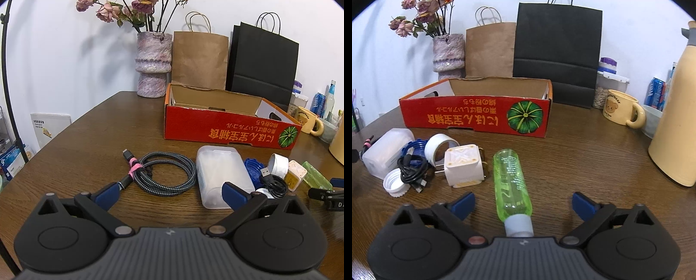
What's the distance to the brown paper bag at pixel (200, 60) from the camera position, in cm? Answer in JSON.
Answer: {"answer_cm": 50.8}
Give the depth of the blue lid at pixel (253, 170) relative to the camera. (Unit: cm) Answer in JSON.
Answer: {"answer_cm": 21.3}
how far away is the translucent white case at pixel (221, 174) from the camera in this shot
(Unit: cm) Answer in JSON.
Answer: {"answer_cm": 18.3}
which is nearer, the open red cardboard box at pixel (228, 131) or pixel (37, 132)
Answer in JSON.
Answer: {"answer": "open red cardboard box at pixel (228, 131)"}
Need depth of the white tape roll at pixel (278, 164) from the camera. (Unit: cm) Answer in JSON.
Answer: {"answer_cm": 20.2}
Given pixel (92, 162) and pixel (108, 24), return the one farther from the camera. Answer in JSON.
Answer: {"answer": "pixel (108, 24)"}
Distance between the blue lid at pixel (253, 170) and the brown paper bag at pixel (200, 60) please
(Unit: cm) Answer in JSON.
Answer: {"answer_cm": 44.5}
